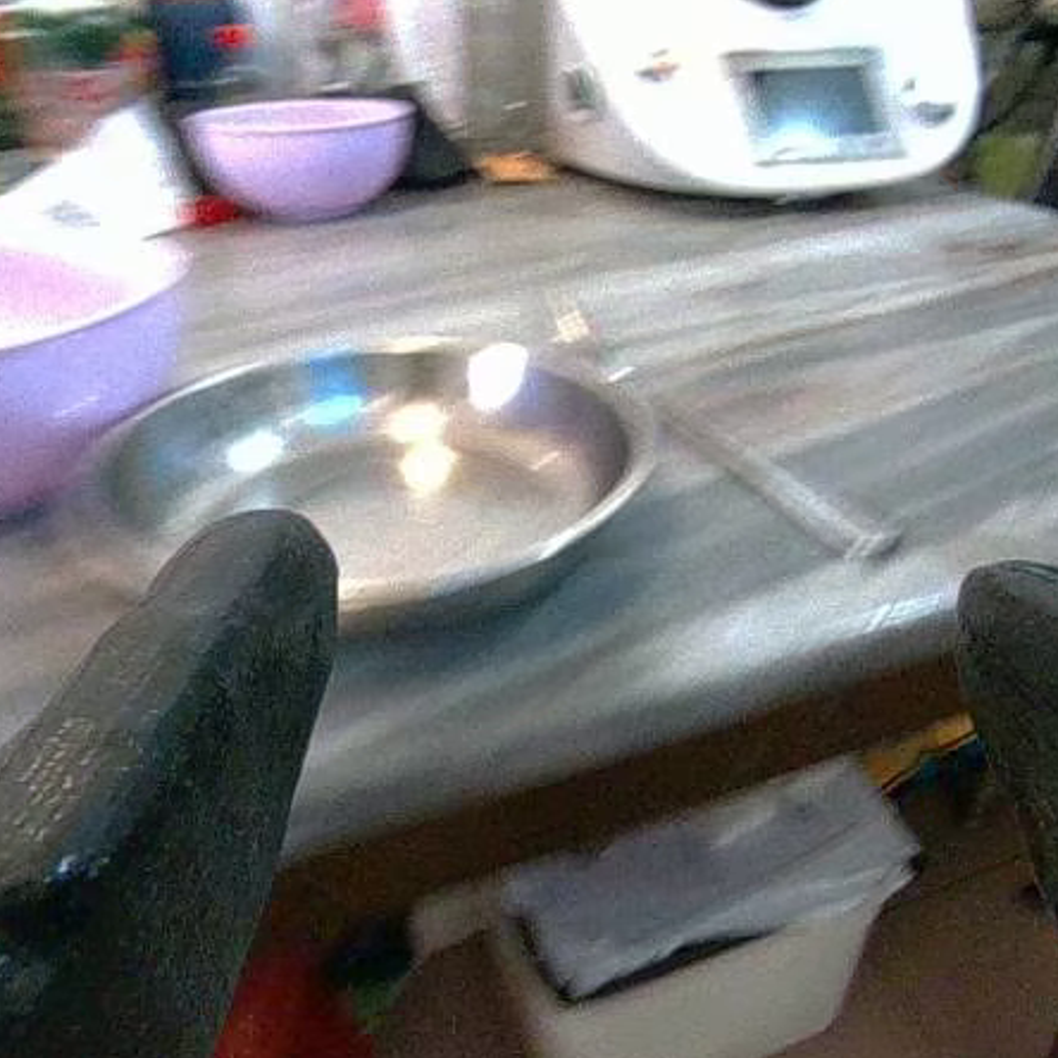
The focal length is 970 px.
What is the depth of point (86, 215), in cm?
60.4
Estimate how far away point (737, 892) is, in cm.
75.7
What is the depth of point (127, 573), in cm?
23.4
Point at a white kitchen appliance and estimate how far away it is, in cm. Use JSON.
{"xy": [749, 72], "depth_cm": 64.4}
